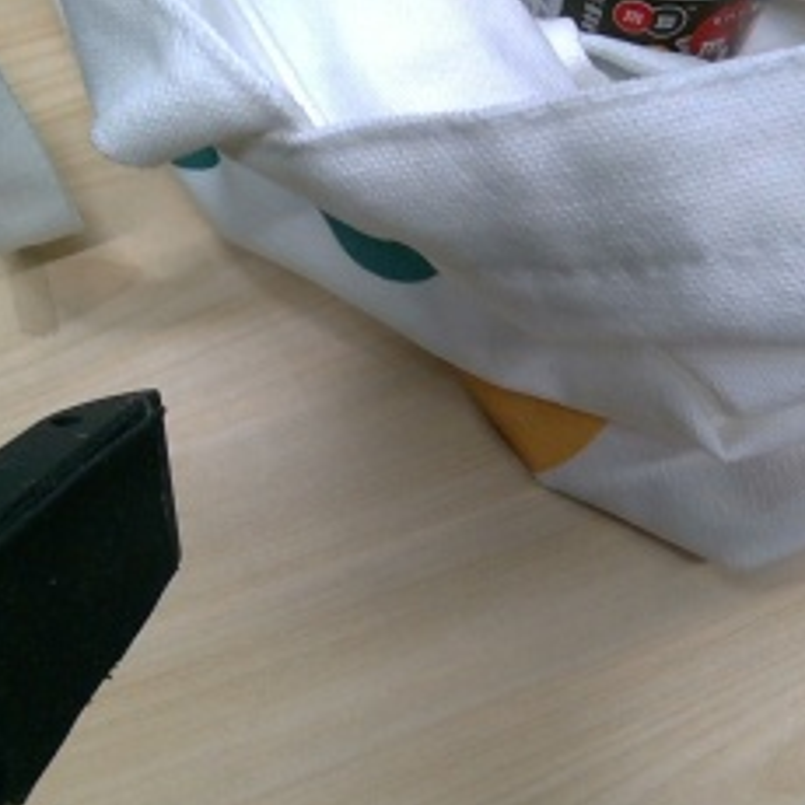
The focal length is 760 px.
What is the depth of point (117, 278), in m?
0.195
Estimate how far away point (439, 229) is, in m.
0.104
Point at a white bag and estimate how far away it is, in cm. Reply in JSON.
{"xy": [750, 250], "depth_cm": 9.9}
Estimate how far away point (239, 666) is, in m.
0.169
